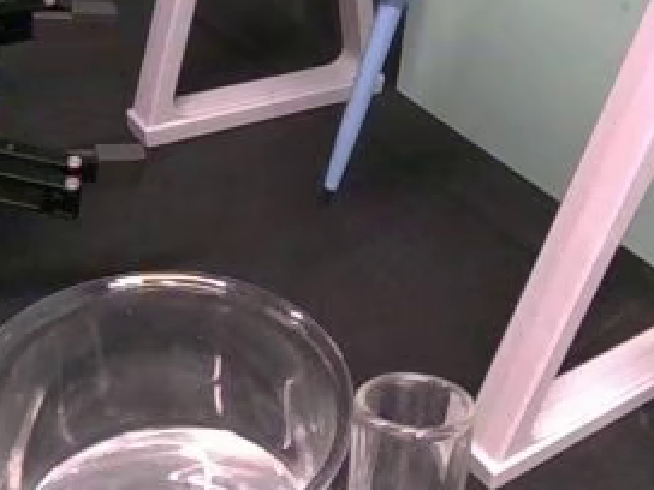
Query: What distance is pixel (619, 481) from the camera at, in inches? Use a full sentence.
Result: The camera sees pixel (619, 481) at a depth of 14.3 in.
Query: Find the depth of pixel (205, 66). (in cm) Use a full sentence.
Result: Pixel (205, 66) appears at a camera distance of 62.7 cm.
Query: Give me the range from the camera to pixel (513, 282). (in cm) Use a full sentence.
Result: In this image, the depth of pixel (513, 282) is roughly 48.2 cm.
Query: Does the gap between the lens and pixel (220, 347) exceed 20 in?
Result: No
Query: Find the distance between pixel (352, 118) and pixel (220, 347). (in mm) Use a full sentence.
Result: The straight-line distance between pixel (352, 118) and pixel (220, 347) is 153 mm.
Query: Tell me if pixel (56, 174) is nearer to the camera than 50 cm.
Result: Yes
